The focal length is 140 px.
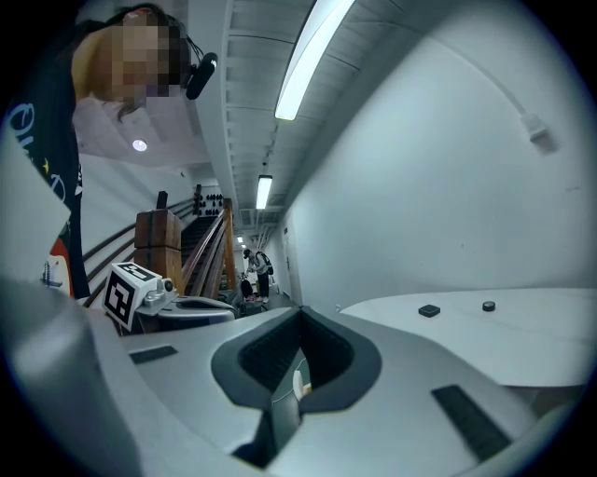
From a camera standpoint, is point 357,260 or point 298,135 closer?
point 357,260

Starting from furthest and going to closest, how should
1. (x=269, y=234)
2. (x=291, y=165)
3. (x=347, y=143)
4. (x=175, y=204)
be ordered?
(x=269, y=234)
(x=175, y=204)
(x=291, y=165)
(x=347, y=143)

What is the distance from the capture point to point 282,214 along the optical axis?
3631mm

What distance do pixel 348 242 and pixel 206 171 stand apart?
5.715 metres

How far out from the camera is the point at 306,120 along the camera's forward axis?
1.394 metres

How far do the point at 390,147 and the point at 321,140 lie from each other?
107.0 centimetres

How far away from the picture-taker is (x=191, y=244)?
2340 millimetres

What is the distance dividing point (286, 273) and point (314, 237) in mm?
2110

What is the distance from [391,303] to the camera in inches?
24.25

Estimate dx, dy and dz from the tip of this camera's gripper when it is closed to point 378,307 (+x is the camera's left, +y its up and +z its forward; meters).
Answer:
(-0.383, -0.290, 0.500)

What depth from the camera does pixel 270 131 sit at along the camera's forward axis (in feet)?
4.879

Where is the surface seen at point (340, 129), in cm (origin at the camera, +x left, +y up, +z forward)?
(-38.8, 110.9, 120.7)

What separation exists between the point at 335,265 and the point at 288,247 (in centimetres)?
185.6

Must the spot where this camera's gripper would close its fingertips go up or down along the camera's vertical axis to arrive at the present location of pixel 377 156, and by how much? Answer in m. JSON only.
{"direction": "up", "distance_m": 0.659}

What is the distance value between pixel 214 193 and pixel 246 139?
5.473 m

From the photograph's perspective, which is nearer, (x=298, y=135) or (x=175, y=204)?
(x=298, y=135)

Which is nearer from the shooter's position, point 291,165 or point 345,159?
point 345,159

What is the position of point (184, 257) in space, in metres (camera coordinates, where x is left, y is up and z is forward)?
(1.987, -0.324, 1.976)

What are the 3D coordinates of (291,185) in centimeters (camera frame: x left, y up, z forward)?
(21.0, 107.1, 276.2)

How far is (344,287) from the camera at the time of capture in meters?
1.401

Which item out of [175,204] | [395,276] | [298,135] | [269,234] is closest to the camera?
[395,276]

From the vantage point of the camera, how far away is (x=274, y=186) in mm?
2786

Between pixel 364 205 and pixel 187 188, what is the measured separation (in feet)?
15.612

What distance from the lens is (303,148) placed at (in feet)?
6.108

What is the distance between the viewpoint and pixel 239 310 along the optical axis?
6.295 feet

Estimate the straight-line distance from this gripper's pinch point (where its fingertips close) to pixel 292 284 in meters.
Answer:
3.415

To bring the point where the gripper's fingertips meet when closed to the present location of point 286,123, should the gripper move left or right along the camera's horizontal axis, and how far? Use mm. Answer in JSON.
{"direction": "left", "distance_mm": 171}
